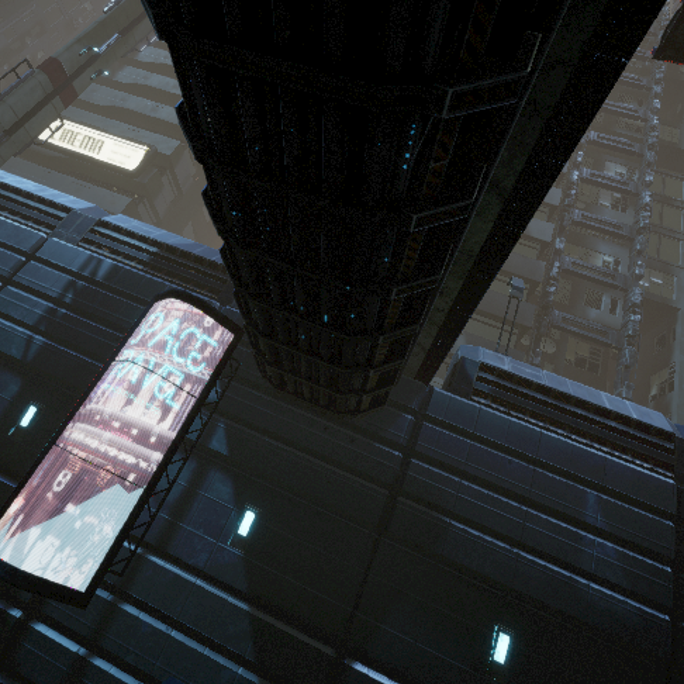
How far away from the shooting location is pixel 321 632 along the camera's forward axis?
31.1 feet

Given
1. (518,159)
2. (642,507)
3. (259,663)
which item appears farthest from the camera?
(642,507)

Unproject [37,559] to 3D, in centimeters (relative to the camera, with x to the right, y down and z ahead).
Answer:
(-642, 454, 952)

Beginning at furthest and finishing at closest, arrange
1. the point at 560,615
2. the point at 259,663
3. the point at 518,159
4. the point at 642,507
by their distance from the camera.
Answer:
1. the point at 642,507
2. the point at 560,615
3. the point at 259,663
4. the point at 518,159

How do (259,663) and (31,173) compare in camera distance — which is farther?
(31,173)

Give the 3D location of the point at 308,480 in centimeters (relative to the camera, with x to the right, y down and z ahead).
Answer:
(-78, 312, 1049)

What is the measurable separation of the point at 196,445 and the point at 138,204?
987 inches

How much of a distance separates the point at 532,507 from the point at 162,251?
1222 centimetres

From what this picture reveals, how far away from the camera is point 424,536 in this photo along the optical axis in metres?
10.1

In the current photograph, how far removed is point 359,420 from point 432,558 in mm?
3299

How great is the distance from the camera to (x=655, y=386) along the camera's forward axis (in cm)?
2823

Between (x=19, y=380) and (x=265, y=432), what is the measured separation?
6.58 metres

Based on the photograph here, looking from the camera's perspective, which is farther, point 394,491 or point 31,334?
point 31,334

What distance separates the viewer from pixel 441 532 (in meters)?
10.2

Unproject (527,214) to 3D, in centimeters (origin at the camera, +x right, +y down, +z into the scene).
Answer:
(252, -176, 616)

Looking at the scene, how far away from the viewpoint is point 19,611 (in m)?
9.17

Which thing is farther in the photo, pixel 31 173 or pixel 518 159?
pixel 31 173

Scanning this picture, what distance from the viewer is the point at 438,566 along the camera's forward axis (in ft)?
33.1

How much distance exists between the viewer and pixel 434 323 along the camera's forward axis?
9409mm

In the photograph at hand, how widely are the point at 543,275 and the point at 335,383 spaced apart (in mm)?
22055

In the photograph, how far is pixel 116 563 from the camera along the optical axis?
936cm

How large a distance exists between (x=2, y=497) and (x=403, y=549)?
8961 mm

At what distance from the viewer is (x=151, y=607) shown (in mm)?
9313
